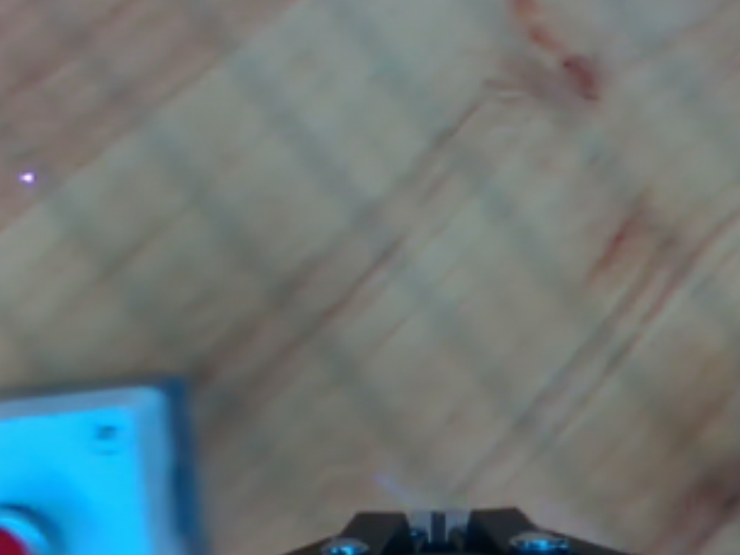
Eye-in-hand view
I'd like to know the distance between the spot at pixel [276, 344] and the spot at pixel [488, 108]. (in centimetres) -> 11.3
Estimate the true distance between the spot at pixel [446, 295] and the spot at pixel [351, 183]. (in centimetres) -> 5.2
depth of the spot at pixel [488, 108]
(in centimetres) -> 38.8
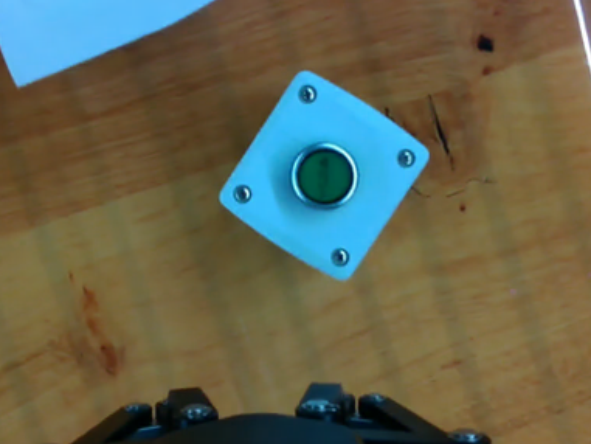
I'd like to know the distance between the spot at pixel [155, 291] and the spot at pixel [292, 16]. (in centimetres) -> 16.8
Estimate the true distance between the spot at pixel [447, 303] and the spot at pixel [225, 238]. (in centimetres) -> 12.8
depth of the spot at pixel [447, 303]
(in centimetres) -> 39.3
